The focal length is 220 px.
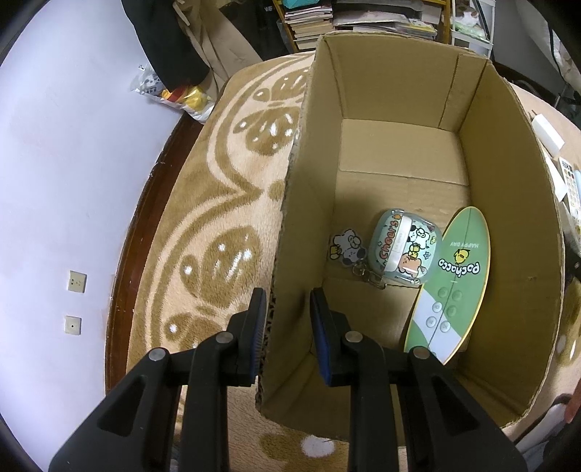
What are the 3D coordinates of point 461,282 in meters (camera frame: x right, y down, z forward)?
(0.124, 0.033, 0.123)

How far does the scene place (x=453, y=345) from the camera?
0.342 feet

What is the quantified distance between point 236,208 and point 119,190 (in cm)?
87.8

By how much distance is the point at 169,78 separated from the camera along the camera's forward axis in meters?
0.614

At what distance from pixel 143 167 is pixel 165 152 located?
0.135 metres

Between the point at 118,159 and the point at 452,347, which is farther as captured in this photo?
the point at 118,159

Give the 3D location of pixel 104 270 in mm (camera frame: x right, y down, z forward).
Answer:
(-834, 153, 750)

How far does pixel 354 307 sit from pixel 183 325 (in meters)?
0.190

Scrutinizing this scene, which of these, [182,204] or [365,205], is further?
[182,204]

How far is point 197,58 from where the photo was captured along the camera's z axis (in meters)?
0.615

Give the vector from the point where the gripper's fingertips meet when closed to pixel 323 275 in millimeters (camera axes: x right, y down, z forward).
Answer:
(28, -4, 44)

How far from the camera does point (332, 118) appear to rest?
160 millimetres

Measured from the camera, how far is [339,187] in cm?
19.6

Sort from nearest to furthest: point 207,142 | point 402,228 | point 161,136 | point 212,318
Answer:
point 402,228
point 212,318
point 207,142
point 161,136

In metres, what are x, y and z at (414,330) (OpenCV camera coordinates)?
(0.093, 0.070, 0.137)

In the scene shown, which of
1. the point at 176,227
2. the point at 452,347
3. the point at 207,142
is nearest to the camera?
the point at 452,347

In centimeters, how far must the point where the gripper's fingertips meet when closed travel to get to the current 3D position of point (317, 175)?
7.4

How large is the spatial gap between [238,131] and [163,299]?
9.85 inches

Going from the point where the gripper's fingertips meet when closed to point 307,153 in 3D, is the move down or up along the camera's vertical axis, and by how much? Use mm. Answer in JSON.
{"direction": "up", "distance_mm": 77}

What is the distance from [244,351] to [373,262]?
4.56 inches

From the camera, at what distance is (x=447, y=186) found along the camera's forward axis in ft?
0.542

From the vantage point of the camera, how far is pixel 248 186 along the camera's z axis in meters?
0.248

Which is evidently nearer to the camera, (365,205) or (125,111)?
(365,205)

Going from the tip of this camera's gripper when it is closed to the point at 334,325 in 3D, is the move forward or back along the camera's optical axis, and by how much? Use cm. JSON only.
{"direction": "back", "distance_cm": 4.5}

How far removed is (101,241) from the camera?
72.2cm

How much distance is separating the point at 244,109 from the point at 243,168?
12.5 cm

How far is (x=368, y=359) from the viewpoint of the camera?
64 millimetres
